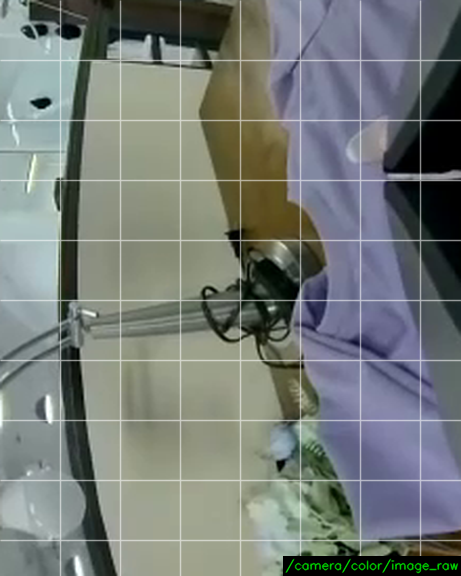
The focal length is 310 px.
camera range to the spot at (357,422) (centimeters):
26.6
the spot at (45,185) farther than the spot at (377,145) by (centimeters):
287.7
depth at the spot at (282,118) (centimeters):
31.8
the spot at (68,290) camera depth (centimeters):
43.6
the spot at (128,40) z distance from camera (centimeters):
81.7
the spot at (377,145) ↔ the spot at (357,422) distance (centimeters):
22.8
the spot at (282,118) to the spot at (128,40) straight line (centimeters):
90.0
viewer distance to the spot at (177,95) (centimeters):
62.1
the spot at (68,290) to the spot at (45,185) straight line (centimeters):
339.9
